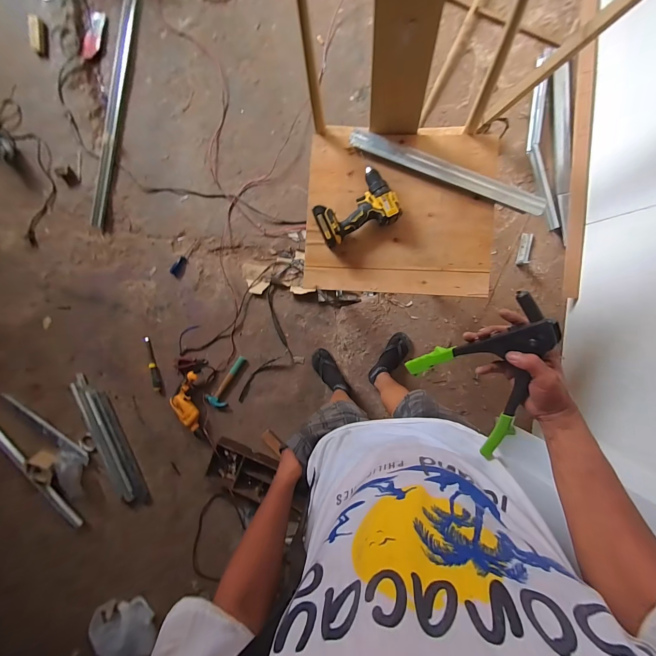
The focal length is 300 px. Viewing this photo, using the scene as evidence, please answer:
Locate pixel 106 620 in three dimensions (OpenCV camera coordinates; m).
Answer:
(-1.335, 1.767, 1.837)

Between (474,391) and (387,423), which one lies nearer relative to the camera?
(387,423)

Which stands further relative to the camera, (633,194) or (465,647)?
(633,194)

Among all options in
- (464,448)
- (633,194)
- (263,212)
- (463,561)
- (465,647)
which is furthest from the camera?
(263,212)

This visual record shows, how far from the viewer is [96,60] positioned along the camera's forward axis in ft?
4.659

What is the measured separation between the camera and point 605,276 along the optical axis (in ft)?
3.479

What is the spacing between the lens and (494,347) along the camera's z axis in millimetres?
435

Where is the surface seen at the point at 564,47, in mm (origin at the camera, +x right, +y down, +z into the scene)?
(648, -769, 834)

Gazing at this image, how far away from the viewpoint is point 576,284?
3.907ft

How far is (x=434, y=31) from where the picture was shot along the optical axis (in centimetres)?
63.5

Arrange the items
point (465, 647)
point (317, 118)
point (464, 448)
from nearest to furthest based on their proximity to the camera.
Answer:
point (465, 647), point (464, 448), point (317, 118)

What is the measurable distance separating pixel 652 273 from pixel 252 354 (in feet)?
4.679

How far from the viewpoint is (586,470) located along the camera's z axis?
1.210 feet

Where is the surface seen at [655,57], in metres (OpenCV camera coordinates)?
(0.945, -0.780, 0.880)

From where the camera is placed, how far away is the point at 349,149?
2.905 ft

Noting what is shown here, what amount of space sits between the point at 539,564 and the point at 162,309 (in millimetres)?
1564

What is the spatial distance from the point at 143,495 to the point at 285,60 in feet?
7.422

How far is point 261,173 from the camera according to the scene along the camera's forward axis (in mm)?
1342

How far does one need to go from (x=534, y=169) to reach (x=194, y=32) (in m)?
1.564

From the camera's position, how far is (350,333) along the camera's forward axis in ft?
4.432

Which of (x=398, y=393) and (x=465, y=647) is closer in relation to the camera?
(x=465, y=647)

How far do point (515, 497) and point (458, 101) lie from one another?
1428 mm

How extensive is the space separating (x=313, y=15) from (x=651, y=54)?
1.188m
